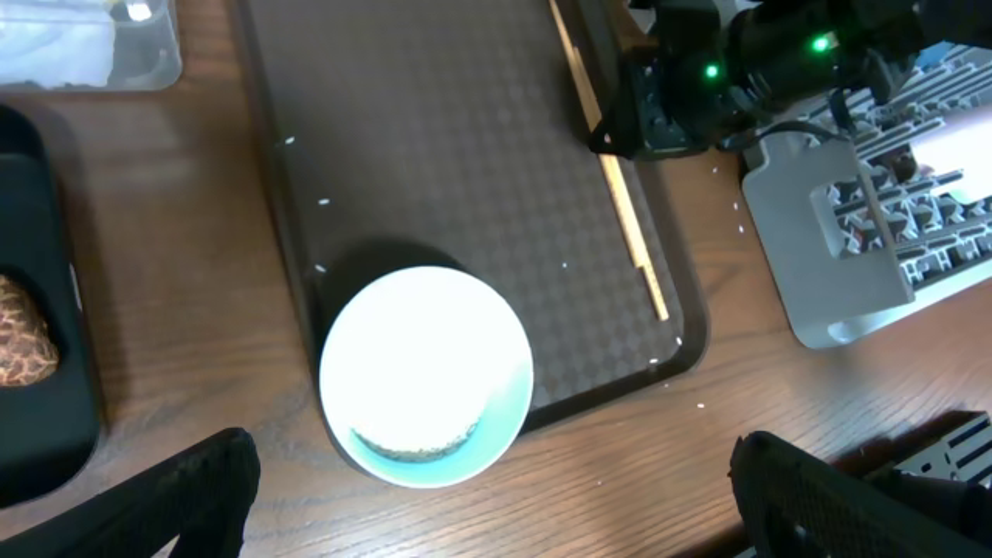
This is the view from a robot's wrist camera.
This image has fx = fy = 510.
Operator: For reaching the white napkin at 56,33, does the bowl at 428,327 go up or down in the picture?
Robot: up
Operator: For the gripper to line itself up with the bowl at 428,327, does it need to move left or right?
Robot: left
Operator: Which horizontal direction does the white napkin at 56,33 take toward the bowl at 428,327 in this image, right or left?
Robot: right
